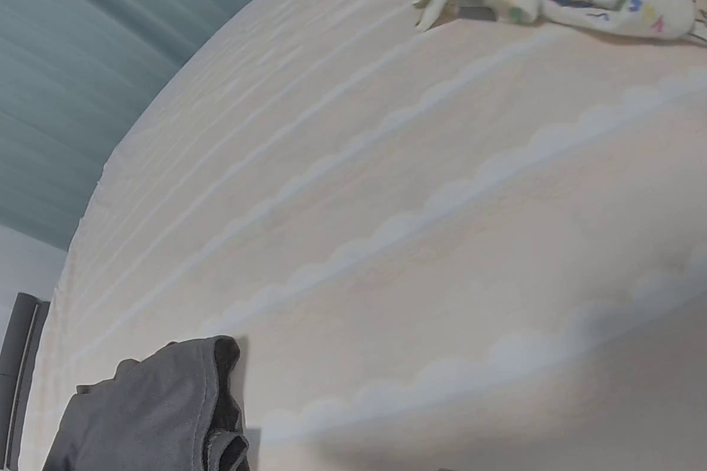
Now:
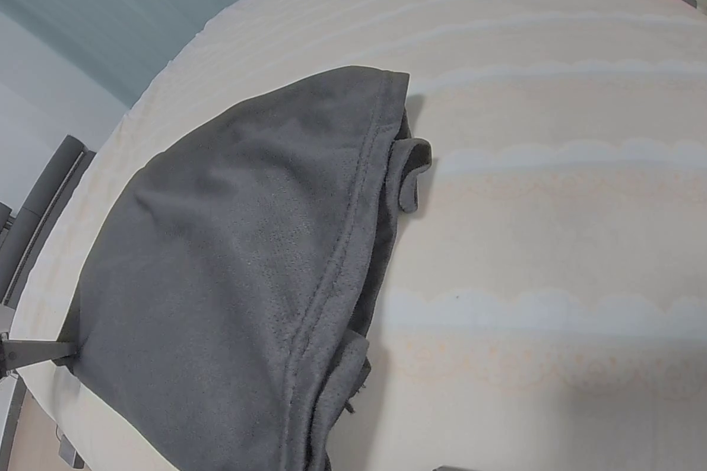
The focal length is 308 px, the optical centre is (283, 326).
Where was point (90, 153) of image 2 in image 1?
[44, 305]
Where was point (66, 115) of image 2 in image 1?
[11, 274]
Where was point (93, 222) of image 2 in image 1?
[52, 422]
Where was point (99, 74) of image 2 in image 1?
[30, 228]
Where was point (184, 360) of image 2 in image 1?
out of view
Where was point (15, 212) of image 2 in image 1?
out of view
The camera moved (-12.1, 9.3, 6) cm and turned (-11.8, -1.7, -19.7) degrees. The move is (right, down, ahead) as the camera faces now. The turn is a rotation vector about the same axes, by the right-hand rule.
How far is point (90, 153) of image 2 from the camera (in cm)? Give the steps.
Match in image 1: (44, 305)
Lens distortion: too large to triangulate
Estimated depth ≈ 173.6 cm
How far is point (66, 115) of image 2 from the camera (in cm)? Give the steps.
Match in image 1: (11, 274)
Lens distortion: too large to triangulate
Estimated depth ≈ 152.9 cm
